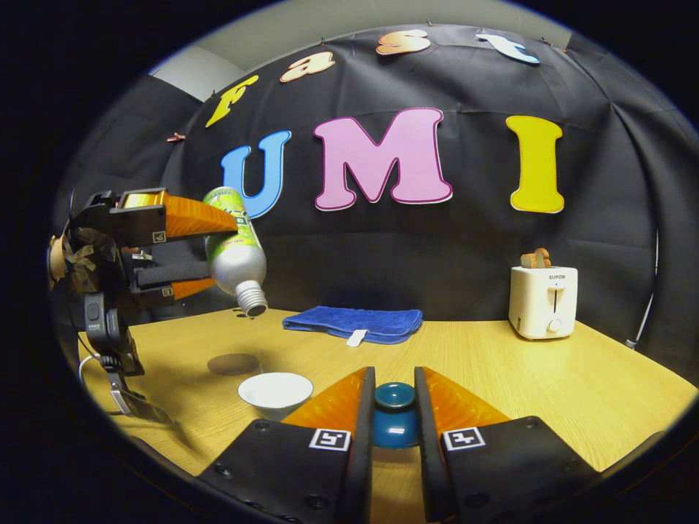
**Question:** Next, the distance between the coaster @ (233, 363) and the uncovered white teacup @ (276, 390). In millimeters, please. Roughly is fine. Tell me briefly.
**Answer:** 213 millimetres

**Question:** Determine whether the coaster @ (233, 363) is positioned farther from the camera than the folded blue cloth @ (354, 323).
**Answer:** nope

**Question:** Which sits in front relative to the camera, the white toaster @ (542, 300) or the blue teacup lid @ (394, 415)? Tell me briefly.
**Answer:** The blue teacup lid is closer.

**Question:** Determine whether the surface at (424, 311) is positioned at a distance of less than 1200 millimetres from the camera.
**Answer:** yep

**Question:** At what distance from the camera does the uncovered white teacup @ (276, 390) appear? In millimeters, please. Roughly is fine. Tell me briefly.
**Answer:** Close to 206 millimetres.

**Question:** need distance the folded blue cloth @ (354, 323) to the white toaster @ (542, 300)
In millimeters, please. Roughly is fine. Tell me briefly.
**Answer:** It comes to 451 millimetres.

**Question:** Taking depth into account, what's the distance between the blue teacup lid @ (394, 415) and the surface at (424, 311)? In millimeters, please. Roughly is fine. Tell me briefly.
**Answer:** It's about 563 millimetres.

